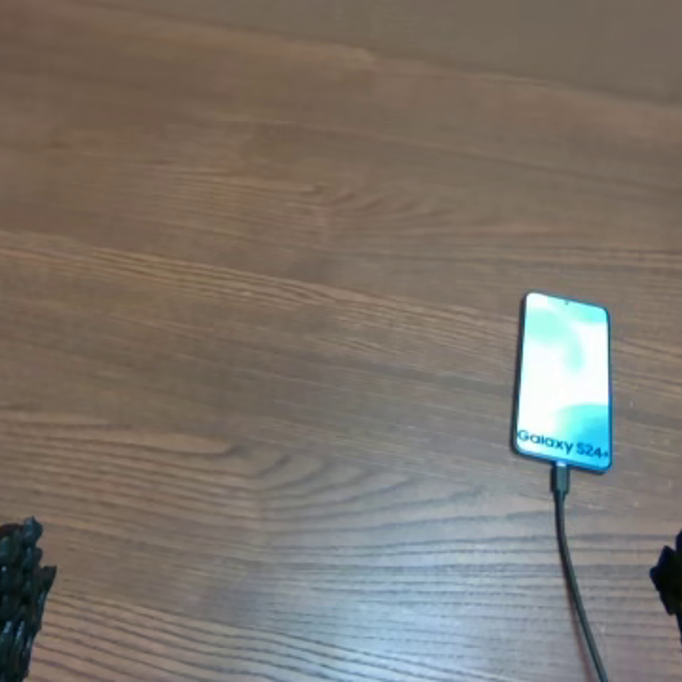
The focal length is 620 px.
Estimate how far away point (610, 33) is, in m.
0.691
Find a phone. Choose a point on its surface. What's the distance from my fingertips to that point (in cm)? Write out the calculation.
Where the fingertips would meet: pixel (331, 560), depth ≈ 9.5 cm
Phone: pixel (565, 406), depth ≈ 48.5 cm
Forward = object depth − fingertip depth = 48.5 − 9.5 = 39.0 cm
Right of the fingertips ≈ 18.1 cm
Down from the fingertips ≈ 1.7 cm
Total distance = √(forward² + right² + down²) = √(39.0² + 18.1² + 1.7²) = 43.0 cm
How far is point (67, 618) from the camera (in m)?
0.383
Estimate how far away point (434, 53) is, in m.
0.743
